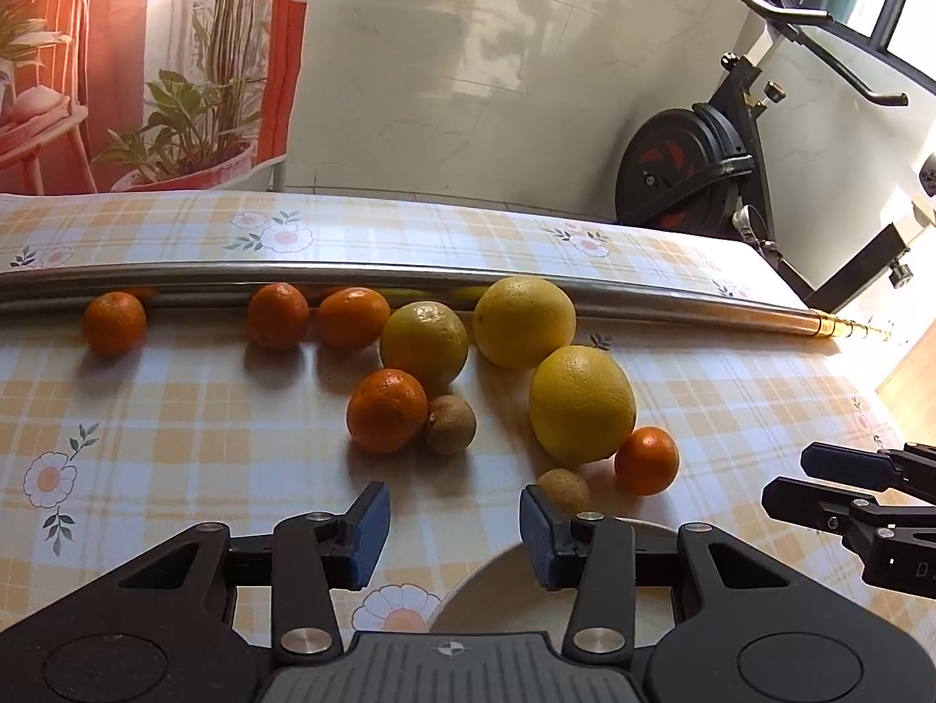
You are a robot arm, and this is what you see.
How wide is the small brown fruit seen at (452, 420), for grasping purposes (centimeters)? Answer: About 2.4 centimeters.
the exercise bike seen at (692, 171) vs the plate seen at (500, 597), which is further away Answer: The exercise bike.
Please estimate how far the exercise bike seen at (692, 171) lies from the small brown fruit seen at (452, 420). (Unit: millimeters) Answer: About 1198 millimeters.
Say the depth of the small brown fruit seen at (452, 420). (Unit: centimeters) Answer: About 23.3 centimeters.
